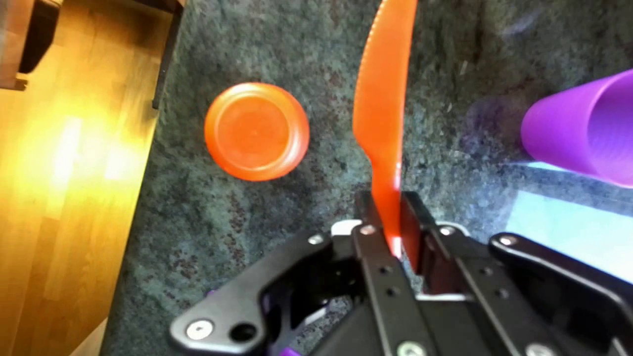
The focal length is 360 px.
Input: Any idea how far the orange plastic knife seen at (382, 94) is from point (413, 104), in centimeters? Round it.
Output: 16 centimeters
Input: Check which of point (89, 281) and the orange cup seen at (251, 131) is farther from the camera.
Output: I'd go with point (89, 281).
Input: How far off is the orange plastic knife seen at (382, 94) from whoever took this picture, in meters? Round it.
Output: The orange plastic knife seen at (382, 94) sits about 0.15 meters away.
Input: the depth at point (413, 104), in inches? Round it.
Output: It's roughly 12 inches from the lens.
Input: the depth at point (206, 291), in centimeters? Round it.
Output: I'd say 31 centimeters.
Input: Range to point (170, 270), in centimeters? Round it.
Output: Maybe 31 centimeters.
